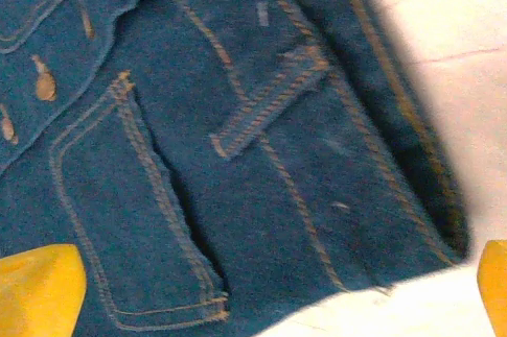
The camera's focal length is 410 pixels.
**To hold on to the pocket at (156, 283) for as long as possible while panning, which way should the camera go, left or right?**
Left.

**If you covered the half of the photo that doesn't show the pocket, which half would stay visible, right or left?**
Left.

